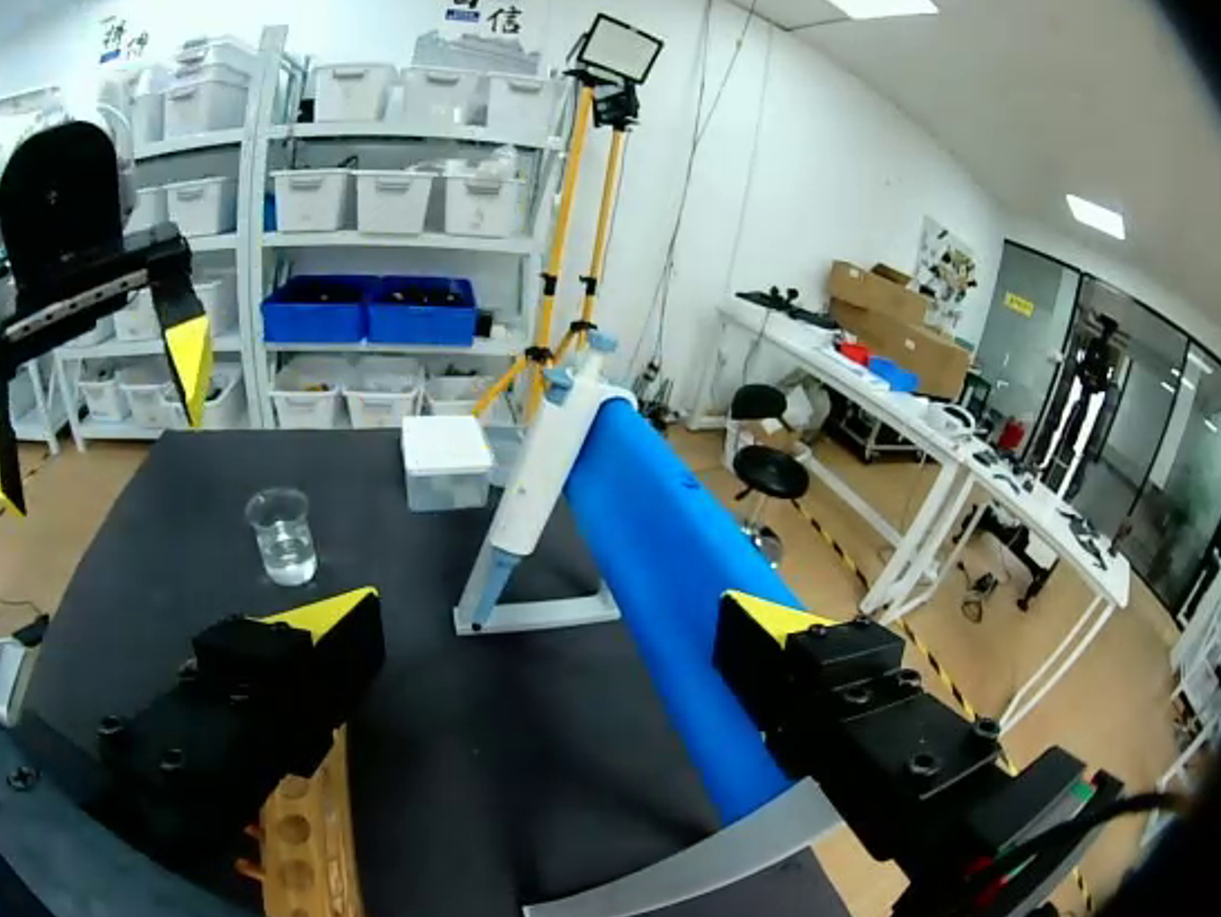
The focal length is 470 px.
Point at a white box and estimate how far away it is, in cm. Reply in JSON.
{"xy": [448, 452], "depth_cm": 56.3}
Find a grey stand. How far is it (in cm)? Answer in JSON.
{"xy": [537, 607], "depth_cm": 43.5}
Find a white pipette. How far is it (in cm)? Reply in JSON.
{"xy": [537, 457], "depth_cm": 26.7}
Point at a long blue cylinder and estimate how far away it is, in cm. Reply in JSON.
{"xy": [665, 580], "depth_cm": 18.3}
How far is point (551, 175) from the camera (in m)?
1.840
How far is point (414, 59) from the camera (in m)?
1.603
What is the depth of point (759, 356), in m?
2.815
